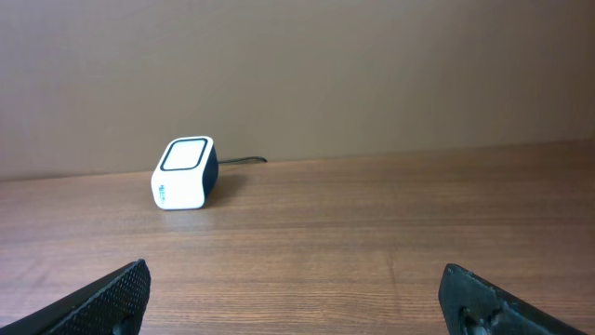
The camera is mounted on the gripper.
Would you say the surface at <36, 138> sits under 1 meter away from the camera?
Yes.
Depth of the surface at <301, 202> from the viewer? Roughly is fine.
0.49 meters.
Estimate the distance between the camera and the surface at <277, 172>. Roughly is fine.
0.60 meters.
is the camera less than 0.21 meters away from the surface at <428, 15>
No.
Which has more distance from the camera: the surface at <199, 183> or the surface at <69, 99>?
The surface at <69, 99>.
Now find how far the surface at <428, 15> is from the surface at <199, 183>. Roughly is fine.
0.48 meters.
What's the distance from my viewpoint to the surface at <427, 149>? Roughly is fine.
0.62 meters.
